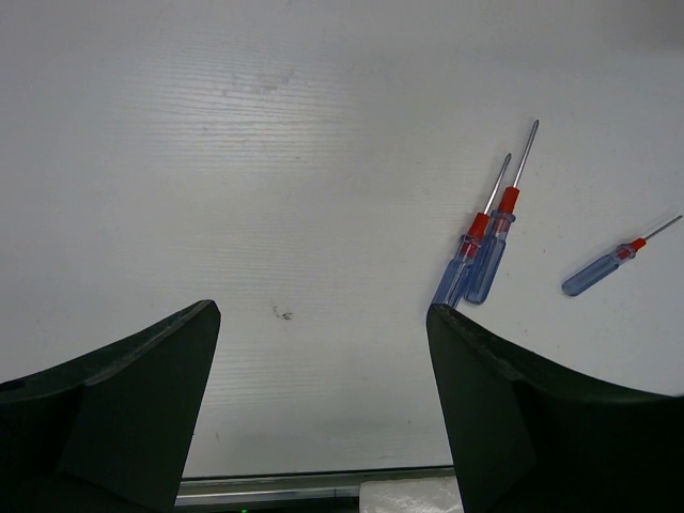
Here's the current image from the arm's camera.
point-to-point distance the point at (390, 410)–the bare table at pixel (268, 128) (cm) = 26
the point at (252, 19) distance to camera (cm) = 33
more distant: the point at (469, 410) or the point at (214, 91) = point at (214, 91)
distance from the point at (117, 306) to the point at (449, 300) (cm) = 27
